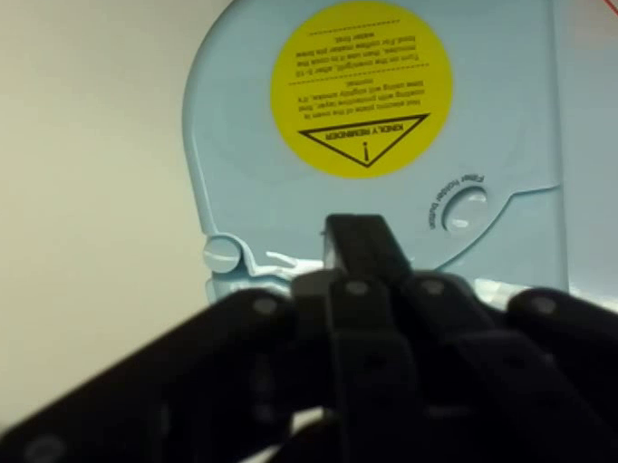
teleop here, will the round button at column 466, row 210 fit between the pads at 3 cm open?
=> yes
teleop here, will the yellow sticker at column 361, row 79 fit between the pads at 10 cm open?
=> yes
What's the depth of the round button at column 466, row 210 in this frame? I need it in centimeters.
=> 24.8 cm
